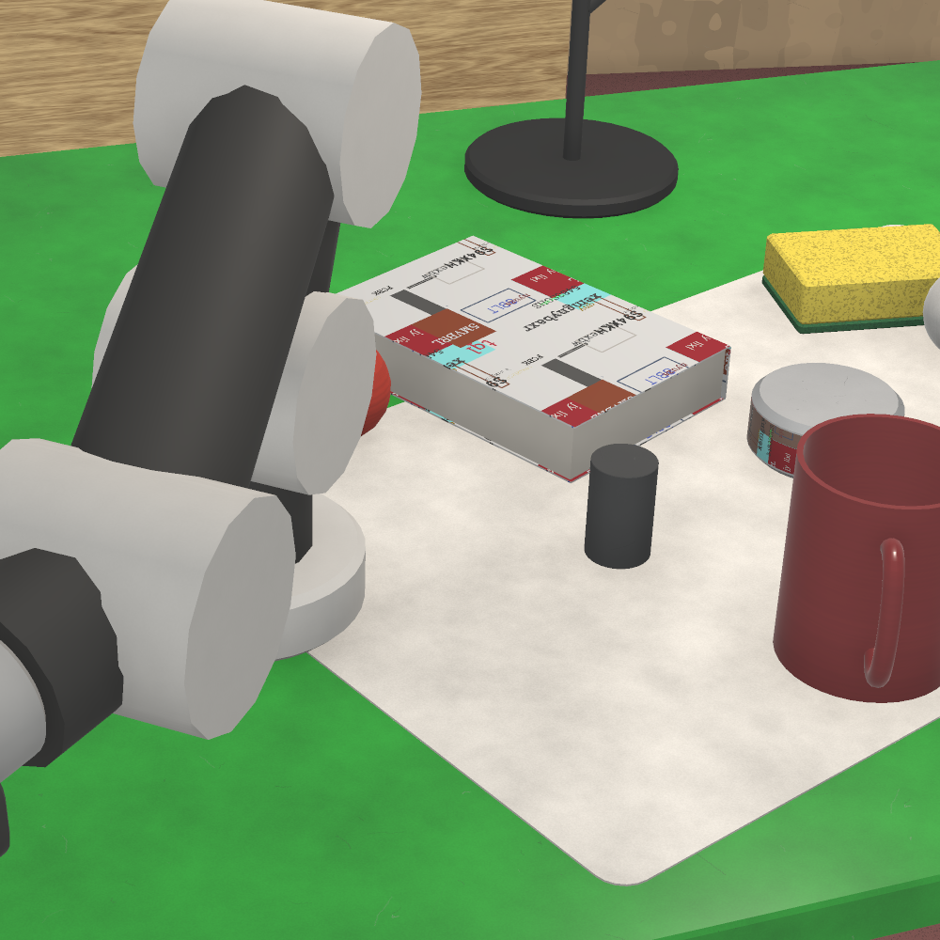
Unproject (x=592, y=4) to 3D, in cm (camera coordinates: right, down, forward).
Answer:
(8.3, -31.4, 157.3)

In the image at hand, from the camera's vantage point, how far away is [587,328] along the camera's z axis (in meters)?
1.356

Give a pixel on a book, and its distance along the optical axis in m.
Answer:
(536,356), 1.324 m

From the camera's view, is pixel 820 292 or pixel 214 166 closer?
pixel 214 166

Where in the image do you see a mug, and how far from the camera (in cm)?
[863,560], 107.2 cm

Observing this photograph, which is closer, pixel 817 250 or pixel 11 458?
pixel 11 458

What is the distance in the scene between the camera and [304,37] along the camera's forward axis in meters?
1.041

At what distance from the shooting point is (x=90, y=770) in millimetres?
1046

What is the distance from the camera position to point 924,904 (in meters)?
1.009

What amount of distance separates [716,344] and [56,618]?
0.602m

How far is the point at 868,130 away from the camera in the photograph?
5.674 feet

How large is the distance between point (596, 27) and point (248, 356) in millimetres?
3035

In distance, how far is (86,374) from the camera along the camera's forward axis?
136.2 centimetres

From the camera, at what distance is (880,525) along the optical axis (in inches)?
41.76

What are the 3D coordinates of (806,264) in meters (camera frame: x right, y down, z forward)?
(0.208, -0.127, 1.443)

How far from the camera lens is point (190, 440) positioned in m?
0.902

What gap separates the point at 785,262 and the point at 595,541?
32.7 centimetres

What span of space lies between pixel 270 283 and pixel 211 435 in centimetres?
9.2

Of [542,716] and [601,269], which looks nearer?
[542,716]
